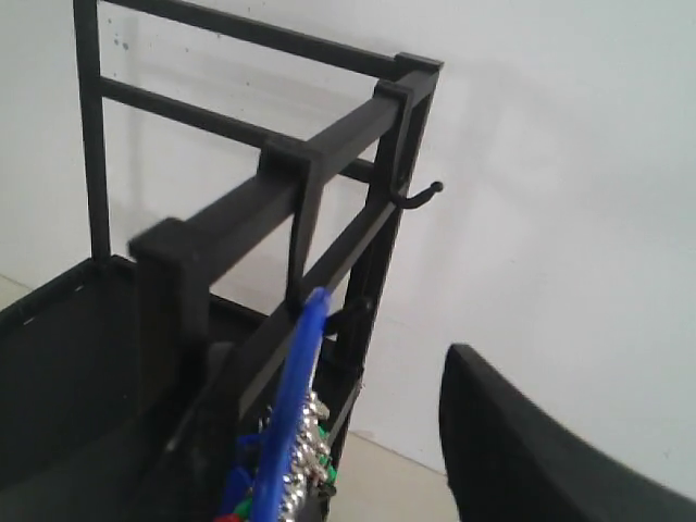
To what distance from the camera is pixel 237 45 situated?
1.379ft

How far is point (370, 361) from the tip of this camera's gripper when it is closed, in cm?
40.0

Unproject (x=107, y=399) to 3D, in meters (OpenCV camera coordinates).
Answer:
(-0.144, 0.097, 0.326)

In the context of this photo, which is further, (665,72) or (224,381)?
(665,72)

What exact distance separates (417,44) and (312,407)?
0.259 meters

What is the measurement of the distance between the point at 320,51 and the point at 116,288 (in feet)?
0.819

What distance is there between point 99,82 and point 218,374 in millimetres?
326

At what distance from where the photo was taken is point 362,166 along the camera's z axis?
0.298m

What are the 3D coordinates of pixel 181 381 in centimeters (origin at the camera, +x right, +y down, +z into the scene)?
(-2.9, 2.5, 9.5)

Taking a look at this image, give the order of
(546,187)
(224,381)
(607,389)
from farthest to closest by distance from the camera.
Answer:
(607,389)
(546,187)
(224,381)

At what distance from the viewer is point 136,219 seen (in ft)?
1.787

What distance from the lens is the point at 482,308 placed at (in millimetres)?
438

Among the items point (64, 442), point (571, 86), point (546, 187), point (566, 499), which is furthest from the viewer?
point (546, 187)

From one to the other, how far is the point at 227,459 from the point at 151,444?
1.34 inches

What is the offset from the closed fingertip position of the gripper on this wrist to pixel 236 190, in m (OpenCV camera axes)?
(-0.025, -0.043, 0.003)

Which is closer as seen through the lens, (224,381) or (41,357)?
(224,381)

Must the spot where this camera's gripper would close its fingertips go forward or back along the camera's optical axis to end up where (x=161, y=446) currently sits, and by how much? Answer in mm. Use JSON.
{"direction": "back", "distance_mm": 45}

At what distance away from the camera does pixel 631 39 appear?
1.049 ft

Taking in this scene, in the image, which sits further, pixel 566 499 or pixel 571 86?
pixel 571 86

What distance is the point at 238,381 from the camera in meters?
0.113

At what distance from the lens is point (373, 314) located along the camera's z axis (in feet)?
1.183

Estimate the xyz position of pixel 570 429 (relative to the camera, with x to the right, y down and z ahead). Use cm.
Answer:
(18.9, 16.1, 45.7)

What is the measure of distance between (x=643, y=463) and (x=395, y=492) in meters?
0.215

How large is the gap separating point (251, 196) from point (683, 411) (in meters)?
0.425

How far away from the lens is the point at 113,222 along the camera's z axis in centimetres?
55.8

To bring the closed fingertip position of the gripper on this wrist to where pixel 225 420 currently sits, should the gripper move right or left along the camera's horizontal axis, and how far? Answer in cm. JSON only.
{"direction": "left", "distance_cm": 2.2}

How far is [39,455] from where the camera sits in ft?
0.949
